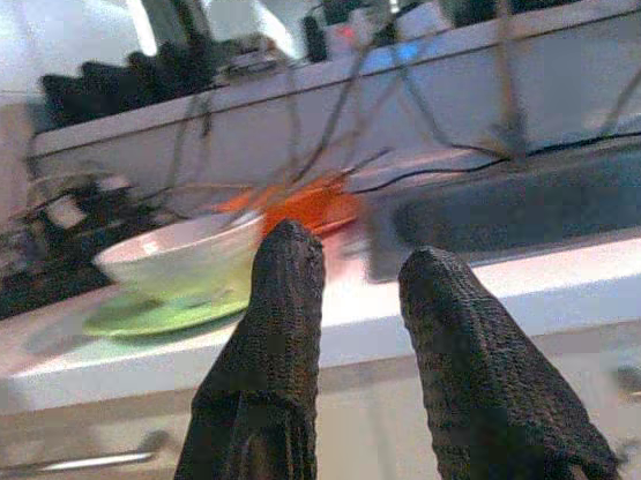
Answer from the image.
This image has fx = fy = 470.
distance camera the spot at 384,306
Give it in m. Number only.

0.347

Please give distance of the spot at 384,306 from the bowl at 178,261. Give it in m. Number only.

0.166

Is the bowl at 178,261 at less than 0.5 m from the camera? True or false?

True

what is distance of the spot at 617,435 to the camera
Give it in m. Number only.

0.349

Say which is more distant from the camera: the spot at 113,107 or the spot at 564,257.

spot at 113,107

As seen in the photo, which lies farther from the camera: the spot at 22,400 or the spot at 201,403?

spot at 22,400

